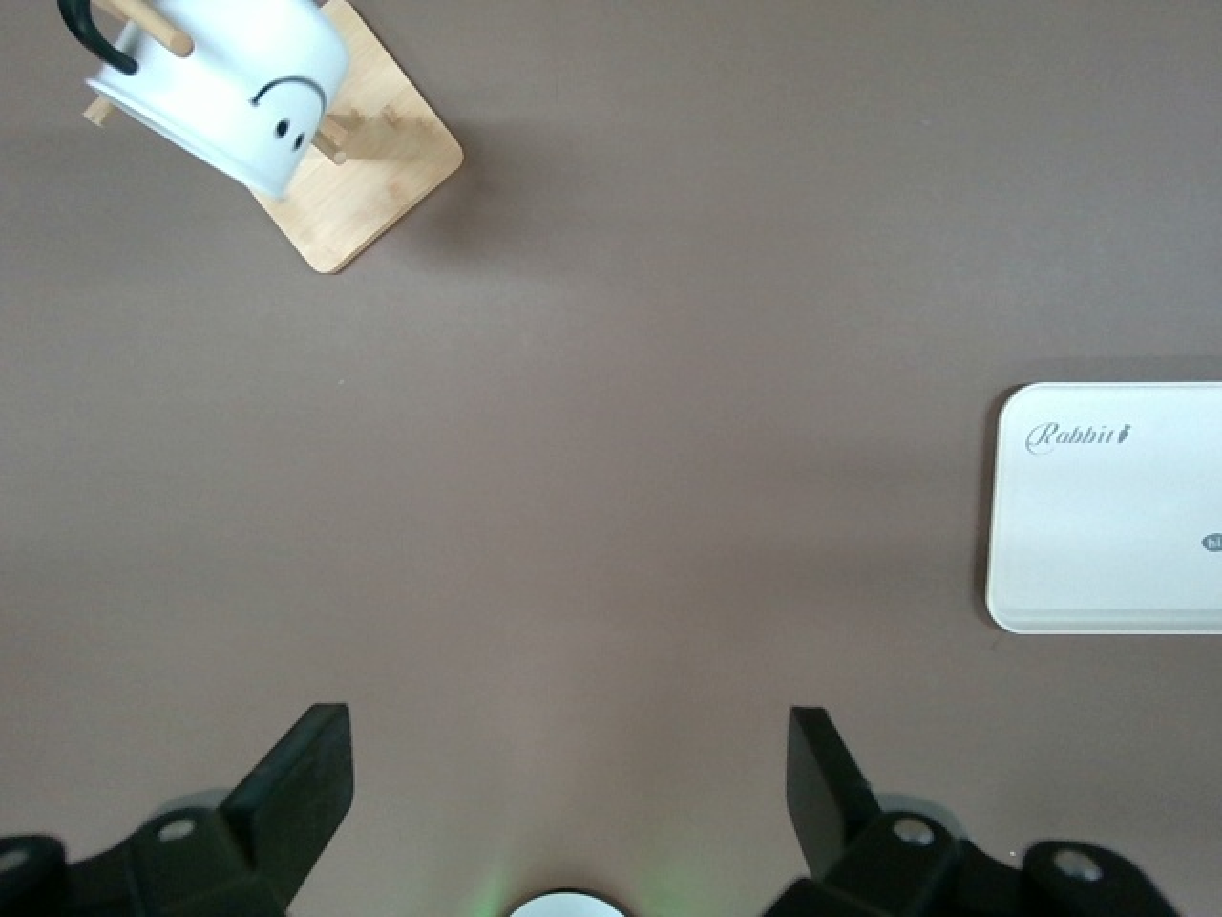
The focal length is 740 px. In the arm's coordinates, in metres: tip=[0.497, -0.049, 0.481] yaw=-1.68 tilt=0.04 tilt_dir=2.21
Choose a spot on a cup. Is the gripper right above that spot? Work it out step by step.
Cup: pixel (243, 104)
Going straight down, the gripper lands at: (623, 473)
Error right in the image ≈ -0.166 m
Error up in the image ≈ 0.211 m
Image right, in the arm's axes = (cos(yaw), sin(yaw)) = (cos(-1.68), sin(-1.68)) = (-0.109, -0.994)
Image up, in the arm's axes = (-sin(yaw), cos(yaw)) = (0.994, -0.109)
Move = error right × image right + error up × image up = -0.166 × (-0.109, -0.994) + 0.211 × (0.994, -0.109) = (0.228, 0.142) m
New position = tip + move = (0.497, -0.049) + (0.228, 0.142) = (0.725, 0.093) m
Distance to move = √(0.228² + 0.142²) = 0.269 m
Lined up (within 0.02 m)? 0.269 ≥ 0.02, so no
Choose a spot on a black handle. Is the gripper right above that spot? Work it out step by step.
Black handle: pixel (96, 42)
Going straight down, the gripper lands at: (623, 473)
Error right in the image ≈ -0.212 m
Error up in the image ≈ 0.226 m
Image right, in the arm's axes = (cos(yaw), sin(yaw)) = (cos(-1.68), sin(-1.68)) = (-0.109, -0.994)
Image up, in the arm's axes = (-sin(yaw), cos(yaw)) = (0.994, -0.109)
Move = error right × image right + error up × image up = -0.212 × (-0.109, -0.994) + 0.226 × (0.994, -0.109) = (0.248, 0.186) m
New position = tip + move = (0.497, -0.049) + (0.248, 0.186) = (0.745, 0.137) m
Distance to move = √(0.248² + 0.186²) = 0.310 m
Lined up (within 0.02 m)? 0.310 ≥ 0.02, so no
